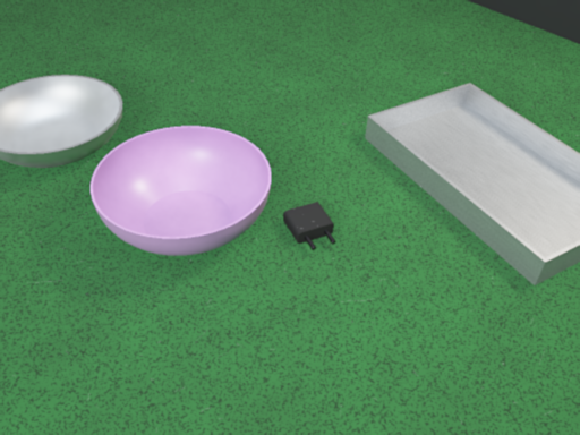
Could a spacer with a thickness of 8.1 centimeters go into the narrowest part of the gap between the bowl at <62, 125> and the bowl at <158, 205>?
no
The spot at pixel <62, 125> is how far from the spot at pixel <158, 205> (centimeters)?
17.6
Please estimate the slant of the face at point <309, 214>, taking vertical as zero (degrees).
90
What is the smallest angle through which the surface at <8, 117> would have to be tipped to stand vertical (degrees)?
43
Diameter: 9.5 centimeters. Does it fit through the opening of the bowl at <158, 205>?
yes
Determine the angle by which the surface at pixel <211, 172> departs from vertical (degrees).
50
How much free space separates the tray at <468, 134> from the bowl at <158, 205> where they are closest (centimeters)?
14.4
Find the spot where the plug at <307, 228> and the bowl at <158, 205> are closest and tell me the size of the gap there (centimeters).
2.3
